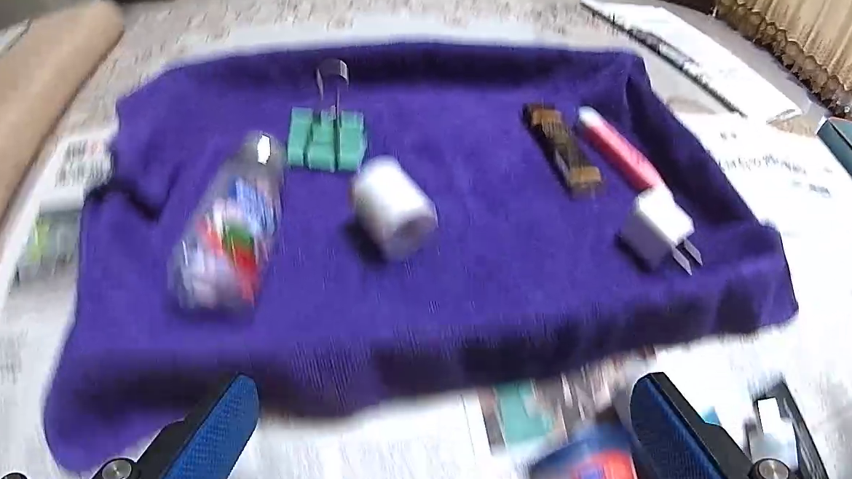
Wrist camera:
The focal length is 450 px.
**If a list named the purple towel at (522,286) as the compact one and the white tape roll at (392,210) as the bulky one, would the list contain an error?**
yes

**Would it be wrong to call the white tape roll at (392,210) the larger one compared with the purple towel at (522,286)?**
yes

